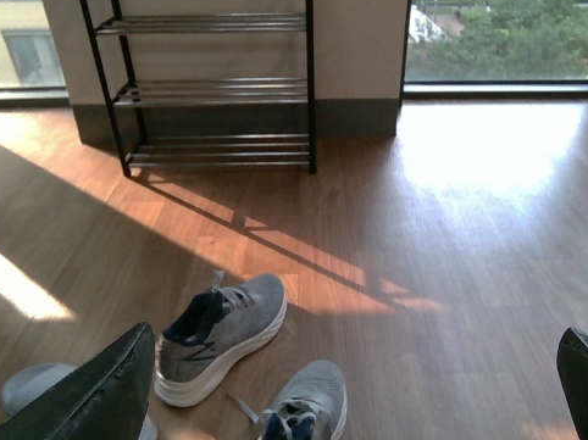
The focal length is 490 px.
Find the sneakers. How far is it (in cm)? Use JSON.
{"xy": [220, 334], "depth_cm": 67.7}
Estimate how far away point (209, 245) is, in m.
0.996
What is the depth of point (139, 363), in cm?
9.0
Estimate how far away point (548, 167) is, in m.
1.287
